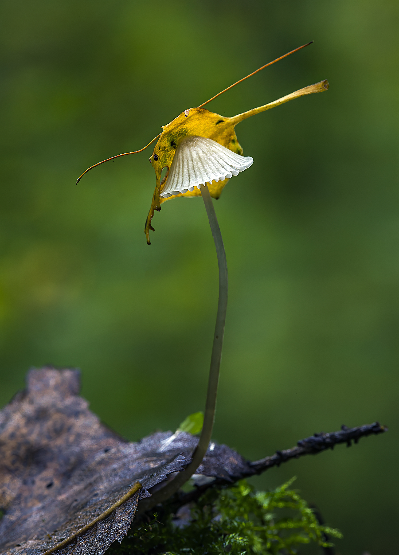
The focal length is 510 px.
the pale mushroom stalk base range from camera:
69 millimeters
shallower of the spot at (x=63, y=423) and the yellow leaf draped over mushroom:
the yellow leaf draped over mushroom
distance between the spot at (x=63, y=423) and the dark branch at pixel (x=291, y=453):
45 millimeters
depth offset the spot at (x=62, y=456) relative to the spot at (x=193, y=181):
27 millimeters
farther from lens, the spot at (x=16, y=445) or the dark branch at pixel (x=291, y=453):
the spot at (x=16, y=445)
